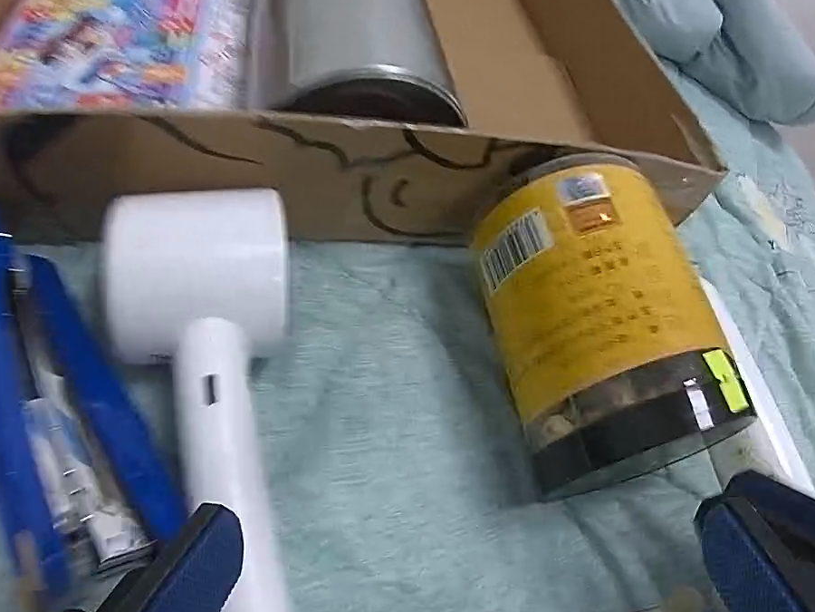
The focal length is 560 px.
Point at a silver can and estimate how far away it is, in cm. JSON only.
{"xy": [351, 13], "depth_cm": 18.3}
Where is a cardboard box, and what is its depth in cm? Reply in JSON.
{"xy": [324, 185], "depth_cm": 19.8}
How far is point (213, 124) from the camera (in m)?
0.155
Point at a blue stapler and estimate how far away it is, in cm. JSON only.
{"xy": [44, 383], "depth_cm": 12.9}
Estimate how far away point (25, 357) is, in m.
0.124
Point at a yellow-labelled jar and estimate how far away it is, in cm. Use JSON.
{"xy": [601, 315], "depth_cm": 18.0}
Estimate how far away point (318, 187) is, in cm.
19.8
